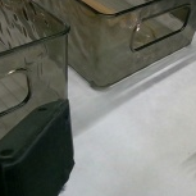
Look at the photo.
> camera to the white table at <150, 172> distance pls
(in cm)
Around 20.0 cm
> In this picture, how far from the camera is the surface at <191, 24>, in cm?
Around 29.5 cm
> which of the surface at <90, 79> and the surface at <176, 153> does the camera see from farther away
The surface at <90, 79>
> Checking: how far is the surface at <128, 84> from my camera right now, in cm?
Around 26.8 cm
